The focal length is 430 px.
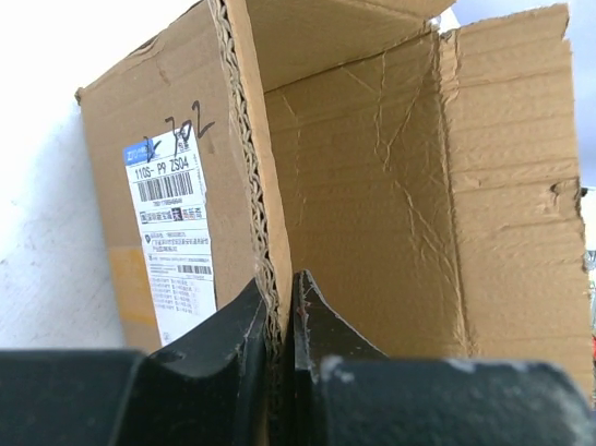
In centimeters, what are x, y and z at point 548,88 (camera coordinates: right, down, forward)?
(12.6, -6.7, 21.4)

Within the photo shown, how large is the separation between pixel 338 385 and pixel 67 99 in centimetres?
32.8

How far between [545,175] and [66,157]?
29.7 cm

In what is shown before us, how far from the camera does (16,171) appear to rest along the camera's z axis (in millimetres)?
276

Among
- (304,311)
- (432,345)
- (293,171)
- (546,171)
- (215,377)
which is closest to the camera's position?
(215,377)

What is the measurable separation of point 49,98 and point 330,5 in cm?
20.3

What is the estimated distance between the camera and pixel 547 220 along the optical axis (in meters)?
0.217

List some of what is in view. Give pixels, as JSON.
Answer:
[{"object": "white printed label", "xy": [173, 224]}]

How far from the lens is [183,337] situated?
86mm

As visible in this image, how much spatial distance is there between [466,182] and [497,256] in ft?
0.147

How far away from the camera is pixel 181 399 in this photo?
0.045 metres

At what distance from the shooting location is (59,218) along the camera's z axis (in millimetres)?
289

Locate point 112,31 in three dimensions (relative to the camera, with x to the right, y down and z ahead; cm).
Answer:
(-13.9, -14.4, 32.3)

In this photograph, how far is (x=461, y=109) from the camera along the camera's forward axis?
24.2 centimetres

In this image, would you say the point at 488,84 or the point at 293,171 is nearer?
the point at 488,84

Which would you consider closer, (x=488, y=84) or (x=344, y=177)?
(x=488, y=84)

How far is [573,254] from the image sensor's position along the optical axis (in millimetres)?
211

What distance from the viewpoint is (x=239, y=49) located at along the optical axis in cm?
10.8
